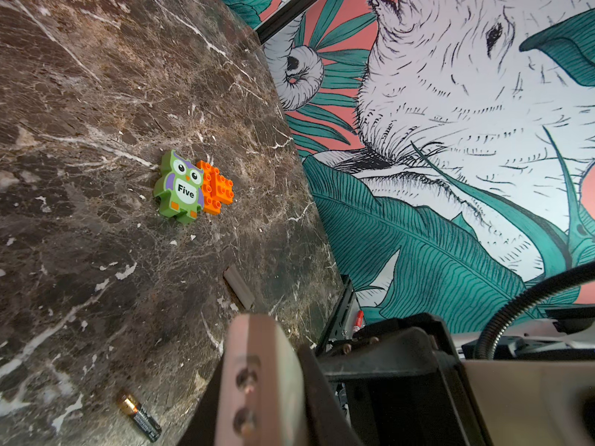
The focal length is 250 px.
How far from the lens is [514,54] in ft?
1.884

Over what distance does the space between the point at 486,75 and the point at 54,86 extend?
0.764 meters

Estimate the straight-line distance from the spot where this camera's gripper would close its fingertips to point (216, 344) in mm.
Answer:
211

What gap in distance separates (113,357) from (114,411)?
0.113 feet

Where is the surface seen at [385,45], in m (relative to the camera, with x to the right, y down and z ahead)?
(0.217, -0.418, 0.647)

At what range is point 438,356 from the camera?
0.144 meters

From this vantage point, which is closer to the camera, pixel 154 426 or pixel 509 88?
pixel 154 426

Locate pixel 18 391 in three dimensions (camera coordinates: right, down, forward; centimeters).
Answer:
(-16.6, 9.4, 13.1)

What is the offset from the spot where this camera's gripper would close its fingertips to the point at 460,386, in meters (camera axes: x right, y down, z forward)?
(0.095, 0.030, 0.048)

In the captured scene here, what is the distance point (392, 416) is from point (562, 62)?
728mm

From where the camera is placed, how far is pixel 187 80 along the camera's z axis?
348 mm

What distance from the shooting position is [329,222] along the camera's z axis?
2.551ft

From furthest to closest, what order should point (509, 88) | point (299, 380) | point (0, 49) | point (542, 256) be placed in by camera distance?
1. point (542, 256)
2. point (509, 88)
3. point (0, 49)
4. point (299, 380)

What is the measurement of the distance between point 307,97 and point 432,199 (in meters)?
0.426

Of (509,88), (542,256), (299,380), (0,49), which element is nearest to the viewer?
(299,380)

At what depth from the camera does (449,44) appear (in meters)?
0.607

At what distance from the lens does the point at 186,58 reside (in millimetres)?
360

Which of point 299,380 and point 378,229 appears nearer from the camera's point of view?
point 299,380

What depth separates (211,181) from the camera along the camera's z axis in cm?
31.9

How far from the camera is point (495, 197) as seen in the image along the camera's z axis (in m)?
0.632

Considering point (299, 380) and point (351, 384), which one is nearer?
point (299, 380)

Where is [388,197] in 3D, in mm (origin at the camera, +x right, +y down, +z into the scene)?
(239, -65, 710)

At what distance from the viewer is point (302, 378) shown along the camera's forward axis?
75 millimetres

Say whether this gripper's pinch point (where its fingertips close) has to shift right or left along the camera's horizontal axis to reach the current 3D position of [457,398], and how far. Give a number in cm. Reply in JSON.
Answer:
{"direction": "right", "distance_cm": 9.0}

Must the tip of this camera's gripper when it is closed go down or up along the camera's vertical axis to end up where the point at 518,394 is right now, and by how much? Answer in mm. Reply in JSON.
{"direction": "down", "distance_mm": 20}

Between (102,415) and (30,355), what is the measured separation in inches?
2.50

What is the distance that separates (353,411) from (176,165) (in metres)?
0.260
